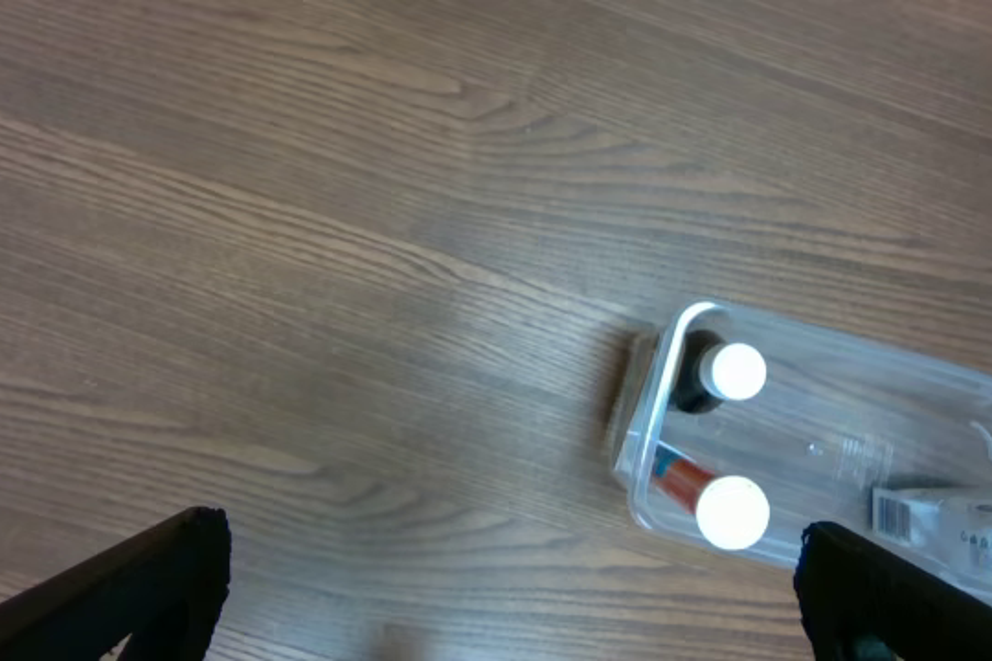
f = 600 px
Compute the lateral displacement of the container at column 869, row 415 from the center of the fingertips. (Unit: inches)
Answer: 10.3 inches right
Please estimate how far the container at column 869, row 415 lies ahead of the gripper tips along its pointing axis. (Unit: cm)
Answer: Roughly 29.6 centimetres
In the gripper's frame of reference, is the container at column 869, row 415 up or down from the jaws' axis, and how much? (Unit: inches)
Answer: 6.9 inches down
